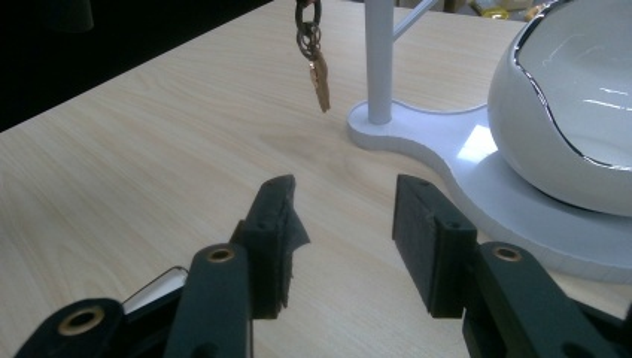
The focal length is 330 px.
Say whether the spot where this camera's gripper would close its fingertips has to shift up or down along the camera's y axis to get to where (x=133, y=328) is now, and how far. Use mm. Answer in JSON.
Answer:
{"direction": "down", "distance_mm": 22}

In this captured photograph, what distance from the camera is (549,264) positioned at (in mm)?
188

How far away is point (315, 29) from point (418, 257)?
18.9cm

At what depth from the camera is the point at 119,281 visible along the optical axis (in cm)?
21.9

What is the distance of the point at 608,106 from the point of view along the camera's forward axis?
213 millimetres

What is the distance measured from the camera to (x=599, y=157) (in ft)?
0.711

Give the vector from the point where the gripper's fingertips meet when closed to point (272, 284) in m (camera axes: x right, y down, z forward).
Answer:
(-0.019, 0.018, -0.038)

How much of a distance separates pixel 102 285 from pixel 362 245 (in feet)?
0.587

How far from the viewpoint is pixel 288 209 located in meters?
0.088

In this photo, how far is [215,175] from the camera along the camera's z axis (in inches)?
11.11

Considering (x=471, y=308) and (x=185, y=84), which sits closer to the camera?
(x=471, y=308)

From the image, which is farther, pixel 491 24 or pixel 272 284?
pixel 491 24

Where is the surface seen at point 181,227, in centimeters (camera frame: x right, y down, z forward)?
(-10.2, 3.7, 24.6)

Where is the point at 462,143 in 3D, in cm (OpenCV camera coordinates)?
(11.5, -2.7, 25.1)

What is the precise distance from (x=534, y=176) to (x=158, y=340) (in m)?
0.201

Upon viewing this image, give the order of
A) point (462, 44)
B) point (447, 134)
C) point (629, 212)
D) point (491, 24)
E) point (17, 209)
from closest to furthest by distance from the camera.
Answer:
point (629, 212) < point (447, 134) < point (17, 209) < point (462, 44) < point (491, 24)

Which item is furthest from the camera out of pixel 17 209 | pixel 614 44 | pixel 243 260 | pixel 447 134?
pixel 17 209

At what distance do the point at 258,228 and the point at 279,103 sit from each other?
29.2cm

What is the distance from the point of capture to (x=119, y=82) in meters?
0.431

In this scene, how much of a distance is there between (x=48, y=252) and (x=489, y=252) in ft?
0.982

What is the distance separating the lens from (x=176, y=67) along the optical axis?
441mm

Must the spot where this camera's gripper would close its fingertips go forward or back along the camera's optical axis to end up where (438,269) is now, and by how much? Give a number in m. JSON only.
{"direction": "back", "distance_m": 0.037}

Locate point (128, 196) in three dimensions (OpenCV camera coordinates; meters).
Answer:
(-0.160, 0.015, 0.276)

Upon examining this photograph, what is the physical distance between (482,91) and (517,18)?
6.558ft

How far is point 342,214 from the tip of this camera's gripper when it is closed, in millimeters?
126

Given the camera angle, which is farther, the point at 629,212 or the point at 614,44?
the point at 614,44

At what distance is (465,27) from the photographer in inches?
16.72
